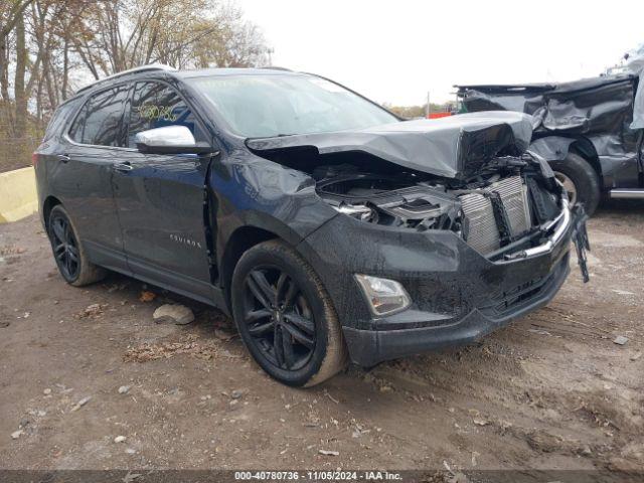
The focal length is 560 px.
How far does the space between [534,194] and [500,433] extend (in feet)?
5.38

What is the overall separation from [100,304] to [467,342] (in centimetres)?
350

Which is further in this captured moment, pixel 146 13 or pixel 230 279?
pixel 146 13

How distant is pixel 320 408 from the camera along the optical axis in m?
3.02

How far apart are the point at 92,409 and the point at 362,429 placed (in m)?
1.57

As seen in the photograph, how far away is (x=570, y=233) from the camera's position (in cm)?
346

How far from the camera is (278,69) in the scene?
4.56 m

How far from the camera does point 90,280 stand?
531 centimetres

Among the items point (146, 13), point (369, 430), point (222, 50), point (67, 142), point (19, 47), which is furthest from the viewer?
point (222, 50)

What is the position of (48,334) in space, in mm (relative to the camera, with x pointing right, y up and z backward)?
(-2135, -727, -4363)

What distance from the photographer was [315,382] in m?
3.04

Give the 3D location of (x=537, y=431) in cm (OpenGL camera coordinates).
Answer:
(105, -92, -271)

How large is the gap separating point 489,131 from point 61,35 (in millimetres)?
19399

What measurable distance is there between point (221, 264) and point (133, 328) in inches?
54.2

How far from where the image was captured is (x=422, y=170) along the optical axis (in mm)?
2865

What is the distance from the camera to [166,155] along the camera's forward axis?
3.66m

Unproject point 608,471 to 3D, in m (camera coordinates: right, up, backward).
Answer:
(1.23, -0.99, -2.41)

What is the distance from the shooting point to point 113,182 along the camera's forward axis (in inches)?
167

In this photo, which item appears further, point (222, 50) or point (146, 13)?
point (222, 50)

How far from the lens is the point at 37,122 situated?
1575 cm

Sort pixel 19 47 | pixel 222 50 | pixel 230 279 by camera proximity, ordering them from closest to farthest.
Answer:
1. pixel 230 279
2. pixel 19 47
3. pixel 222 50

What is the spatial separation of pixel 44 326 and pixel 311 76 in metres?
3.00

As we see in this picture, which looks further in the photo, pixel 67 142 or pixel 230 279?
pixel 67 142
